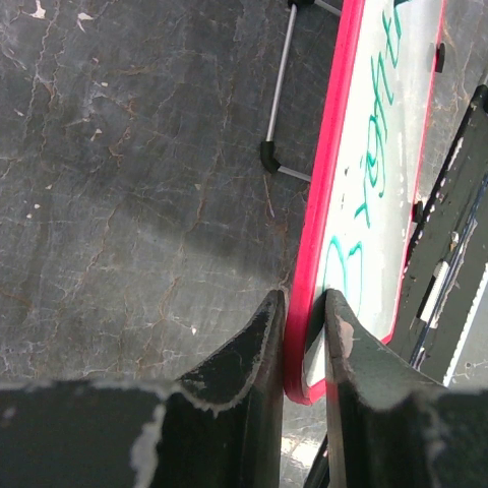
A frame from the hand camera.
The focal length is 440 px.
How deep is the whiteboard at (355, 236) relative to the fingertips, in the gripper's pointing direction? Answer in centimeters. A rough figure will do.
3 centimetres.
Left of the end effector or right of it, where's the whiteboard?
Right.
